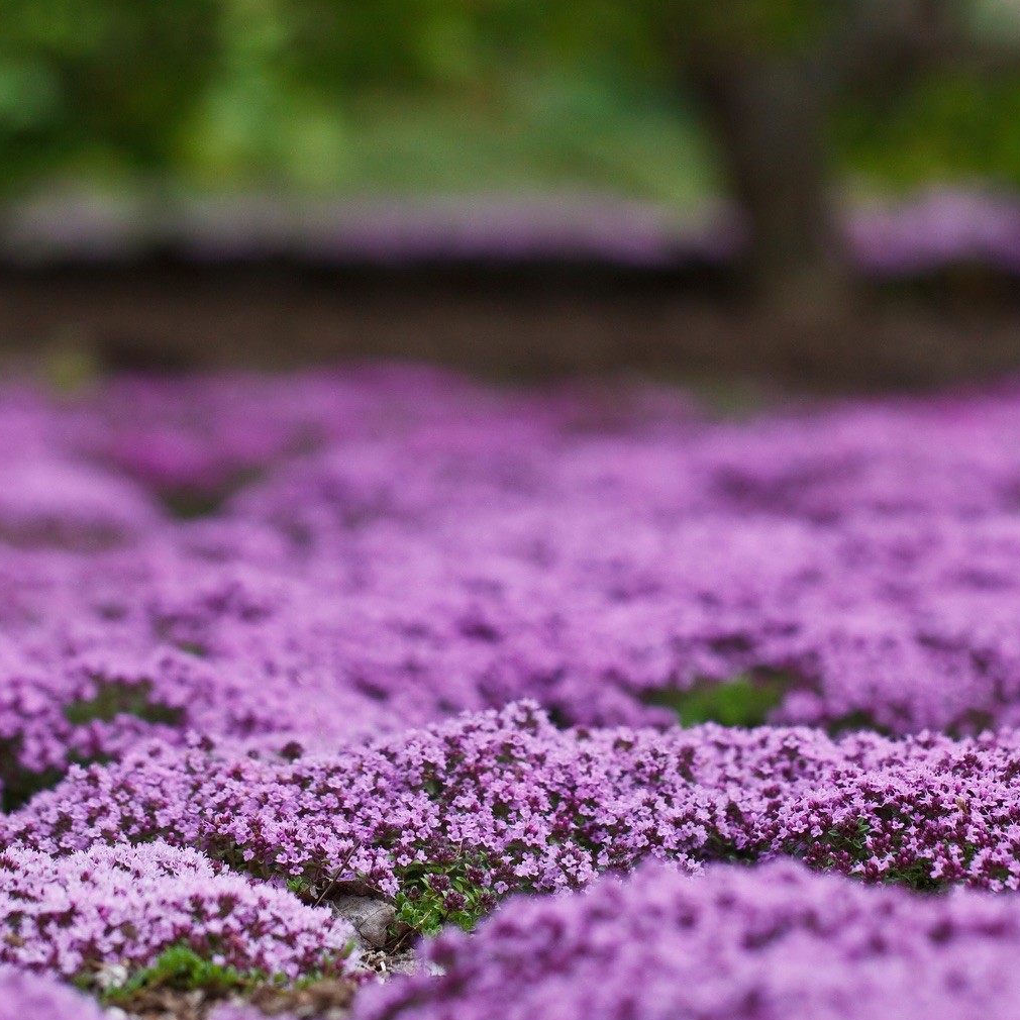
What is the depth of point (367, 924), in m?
4.90
